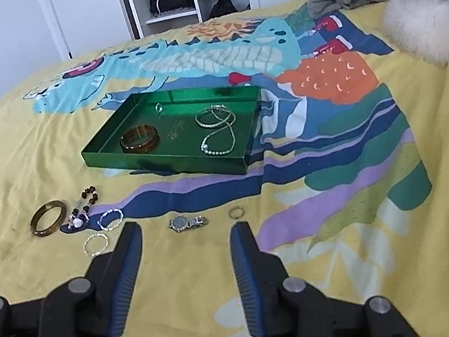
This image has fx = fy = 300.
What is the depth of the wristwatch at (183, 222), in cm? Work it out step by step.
Real size ~ 5.0 cm
Edge pixels: (168, 226), (204, 217)
Size in pixels = sqrt((204 - 168)**2 + (226 - 217)**2) = 37 px
Distance = focal length * real size / size in pixels = 300 * 5.0 / 37 = 40.5 cm
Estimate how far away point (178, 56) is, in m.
0.916
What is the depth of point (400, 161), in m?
0.276
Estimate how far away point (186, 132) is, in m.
0.556
